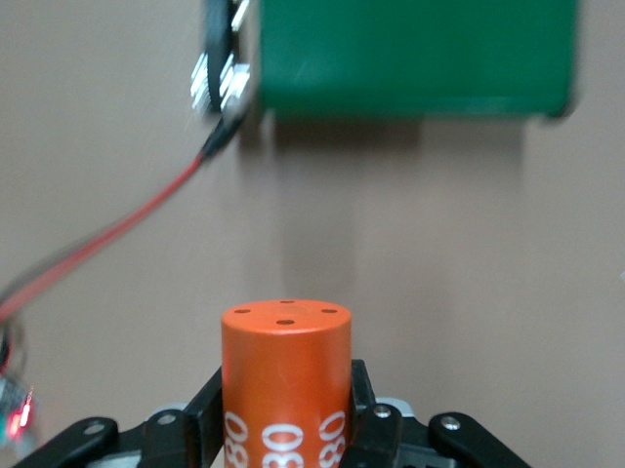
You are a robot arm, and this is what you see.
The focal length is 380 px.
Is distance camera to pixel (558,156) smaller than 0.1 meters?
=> no
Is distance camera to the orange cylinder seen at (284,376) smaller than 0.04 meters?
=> no
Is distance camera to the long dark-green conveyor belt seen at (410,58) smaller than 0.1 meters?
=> no
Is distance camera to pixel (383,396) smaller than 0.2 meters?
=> no
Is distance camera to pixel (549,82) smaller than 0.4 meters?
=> yes
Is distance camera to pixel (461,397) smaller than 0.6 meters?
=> yes
